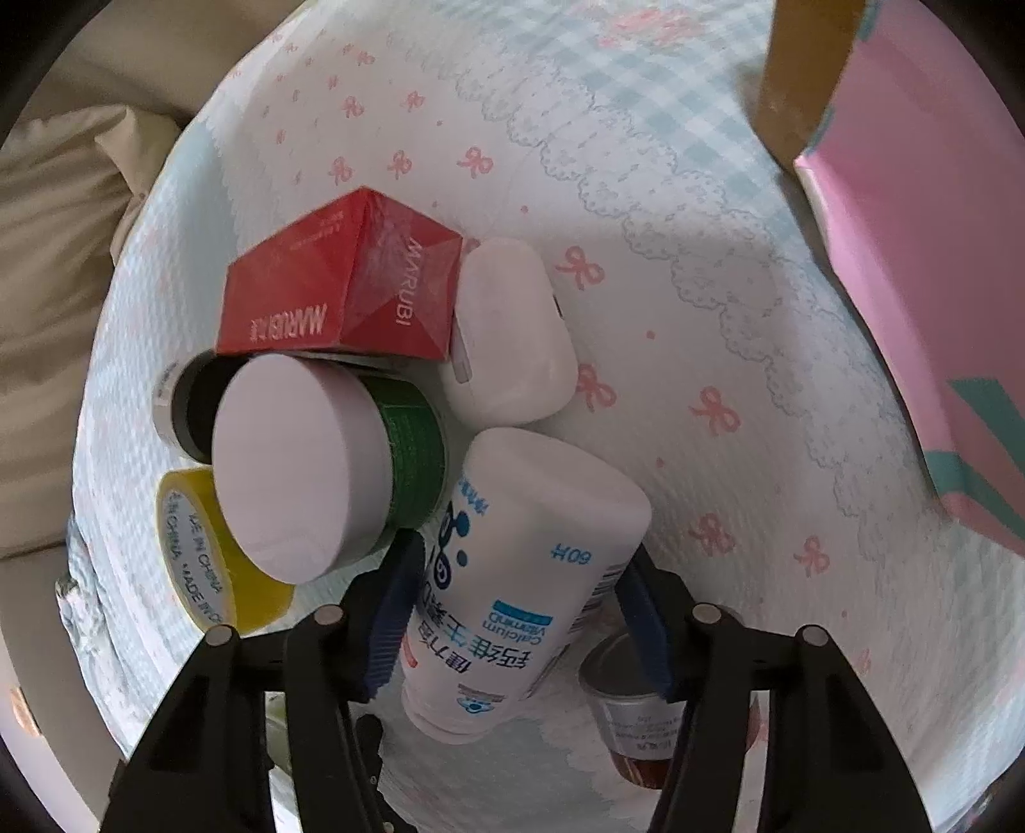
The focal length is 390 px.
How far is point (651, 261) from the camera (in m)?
0.114
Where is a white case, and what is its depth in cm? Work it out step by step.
Pixel: (507, 334)
Opposite edges: (451, 350), (560, 315)
Span in pixels = √((560 − 451)² + (350 − 315)²) = 114 px
Real span ≈ 3.7 cm
Distance from the camera = focal length × real span ÷ span in pixels = 390 × 3.7 ÷ 114 = 12.7 cm
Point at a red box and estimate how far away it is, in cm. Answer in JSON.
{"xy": [346, 289], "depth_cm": 8.5}
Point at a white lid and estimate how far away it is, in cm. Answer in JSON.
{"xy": [321, 475], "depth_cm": 9.4}
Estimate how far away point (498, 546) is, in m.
0.087
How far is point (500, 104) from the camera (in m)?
0.122
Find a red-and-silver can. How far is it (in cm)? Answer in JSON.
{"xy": [635, 705], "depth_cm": 8.5}
